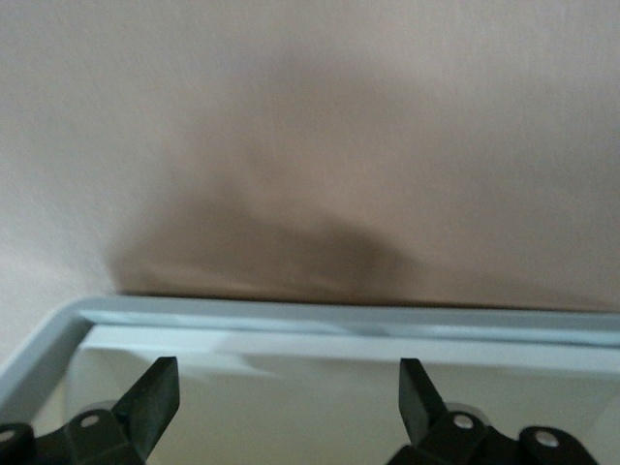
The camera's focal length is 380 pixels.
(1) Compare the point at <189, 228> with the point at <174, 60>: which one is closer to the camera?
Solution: The point at <174, 60>.
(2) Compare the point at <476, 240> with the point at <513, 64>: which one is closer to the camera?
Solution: The point at <513, 64>.
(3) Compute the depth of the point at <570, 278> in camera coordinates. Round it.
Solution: 16 cm.
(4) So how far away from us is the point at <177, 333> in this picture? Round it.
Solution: 17 cm.
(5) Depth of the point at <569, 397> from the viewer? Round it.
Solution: 17 cm.
